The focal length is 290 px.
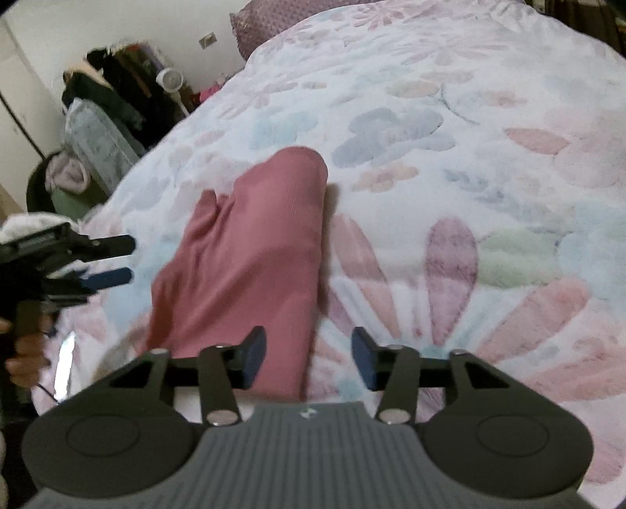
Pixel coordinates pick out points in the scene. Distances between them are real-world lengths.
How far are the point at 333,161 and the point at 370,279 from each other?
21.9 centimetres

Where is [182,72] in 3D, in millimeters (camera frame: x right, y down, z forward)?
(-1181, -1814, 2129)

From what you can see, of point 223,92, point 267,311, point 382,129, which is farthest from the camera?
point 223,92

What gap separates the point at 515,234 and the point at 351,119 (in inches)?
13.79

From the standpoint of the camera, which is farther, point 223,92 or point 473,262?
point 223,92

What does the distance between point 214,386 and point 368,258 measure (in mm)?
193

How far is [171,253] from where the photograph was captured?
393mm

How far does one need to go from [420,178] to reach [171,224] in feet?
1.28

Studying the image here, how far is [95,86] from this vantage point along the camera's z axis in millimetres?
1416

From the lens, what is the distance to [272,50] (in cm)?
134.2

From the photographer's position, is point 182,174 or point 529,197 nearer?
point 529,197

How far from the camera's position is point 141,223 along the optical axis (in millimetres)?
534

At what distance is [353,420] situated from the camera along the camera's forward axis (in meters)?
0.06

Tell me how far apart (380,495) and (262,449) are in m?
0.03

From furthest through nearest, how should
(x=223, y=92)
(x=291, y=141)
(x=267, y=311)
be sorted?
(x=223, y=92)
(x=291, y=141)
(x=267, y=311)

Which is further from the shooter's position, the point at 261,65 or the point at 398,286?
the point at 261,65

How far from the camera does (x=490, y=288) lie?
186mm

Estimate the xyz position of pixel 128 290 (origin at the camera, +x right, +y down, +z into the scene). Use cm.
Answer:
(-27.6, 3.7, 38.8)

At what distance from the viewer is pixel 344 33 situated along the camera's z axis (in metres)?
1.10

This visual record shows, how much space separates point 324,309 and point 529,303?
0.16m

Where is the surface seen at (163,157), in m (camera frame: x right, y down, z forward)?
(-0.471, -0.353, 0.825)

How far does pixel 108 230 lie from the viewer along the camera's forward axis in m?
0.63

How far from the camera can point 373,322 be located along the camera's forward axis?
0.21 meters
